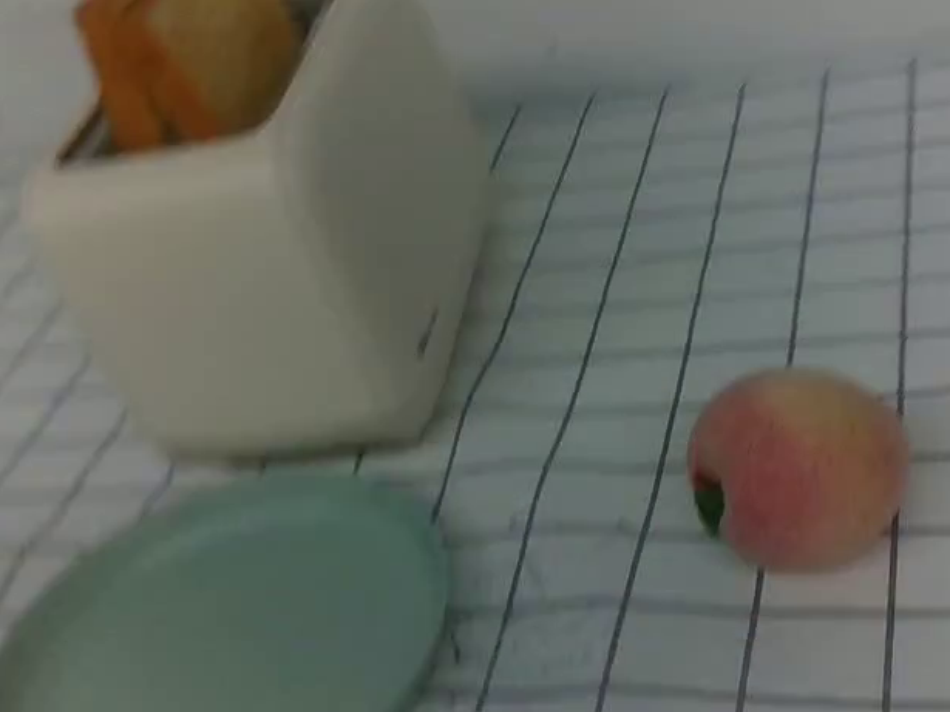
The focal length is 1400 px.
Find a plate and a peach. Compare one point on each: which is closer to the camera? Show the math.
Plate: at (215, 657), depth ≈ 54.8 cm
Peach: at (799, 456), depth ≈ 46.9 cm
Depths: 46.9 < 54.8
Closer: peach
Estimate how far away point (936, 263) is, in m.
0.641
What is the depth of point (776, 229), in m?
0.695
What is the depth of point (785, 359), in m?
0.614
